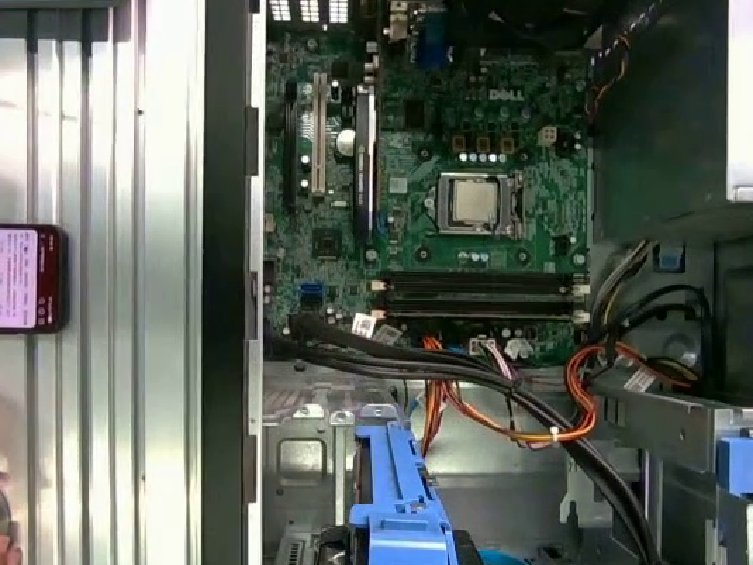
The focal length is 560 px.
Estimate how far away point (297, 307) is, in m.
0.407
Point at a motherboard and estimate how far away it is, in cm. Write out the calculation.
Location: (428, 172)
Opposite edges: (425, 334), (429, 45)
Apparent span = √((429 - 425)² + (334 - 45)²) = 289 px
Actual span ≈ 20.9 cm
Depth = focal length · actual span / apparent span = 560 · 20.9 / 289 = 40.5 cm
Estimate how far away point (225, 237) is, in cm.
25.1
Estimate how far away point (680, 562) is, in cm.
30.5
